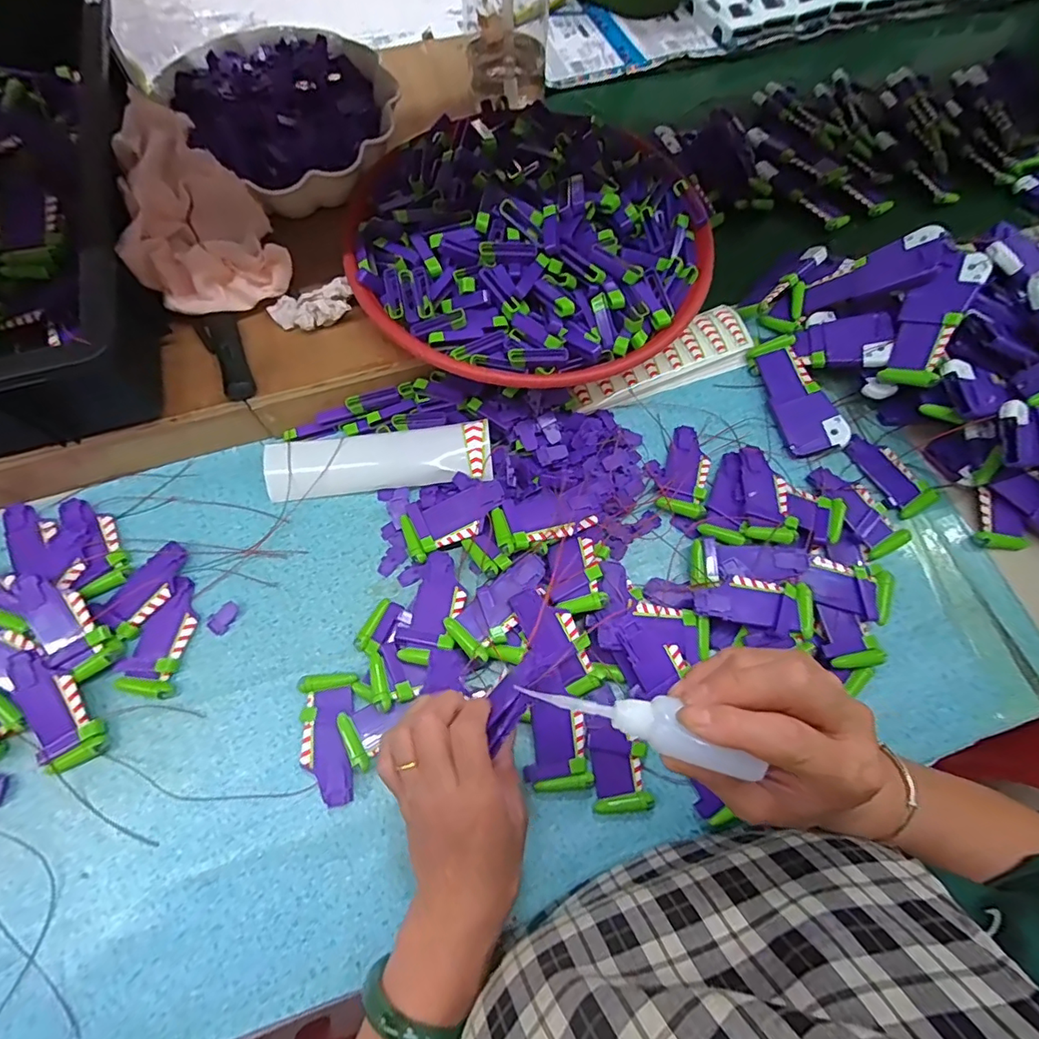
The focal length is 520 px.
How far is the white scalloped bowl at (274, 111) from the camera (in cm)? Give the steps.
Edges: (152, 92), (398, 92)
Actual span ~ 22.9 cm
Span in pixels = 398 - 152 = 246 px
Depth = focal length * actual span / span in pixels = 520 * 22.9 / 246 = 48.4 cm
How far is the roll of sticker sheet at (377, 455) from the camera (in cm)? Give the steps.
Edges: (262, 474), (491, 449)
Actual span ~ 19.9 cm
Span in pixels = sqrt((491 - 262)**2 + (474 - 449)**2) = 230 px
Depth = focal length * actual span / span in pixels = 520 * 19.9 / 230 = 45.0 cm
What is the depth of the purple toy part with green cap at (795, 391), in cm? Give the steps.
Edges: (757, 346), (831, 449)
Actual span ~ 12.0 cm
Span in pixels = sqrt((831 - 757)**2 + (449 - 346)**2) = 127 px
Depth = focal length * actual span / span in pixels = 520 * 12.0 / 127 = 49.1 cm
